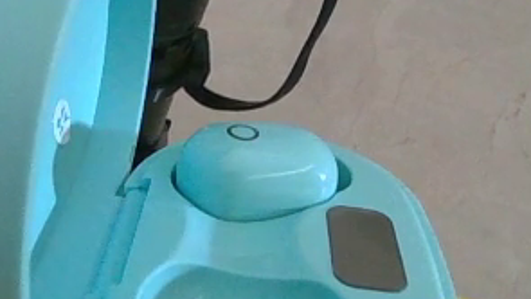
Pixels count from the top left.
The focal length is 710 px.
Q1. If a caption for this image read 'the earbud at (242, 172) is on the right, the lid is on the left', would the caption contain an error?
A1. No

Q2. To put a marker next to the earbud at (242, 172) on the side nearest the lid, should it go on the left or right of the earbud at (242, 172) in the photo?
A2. Left

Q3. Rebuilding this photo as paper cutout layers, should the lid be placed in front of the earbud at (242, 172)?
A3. Yes

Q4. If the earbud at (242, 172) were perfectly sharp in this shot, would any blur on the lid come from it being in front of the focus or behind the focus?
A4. In front of the focus

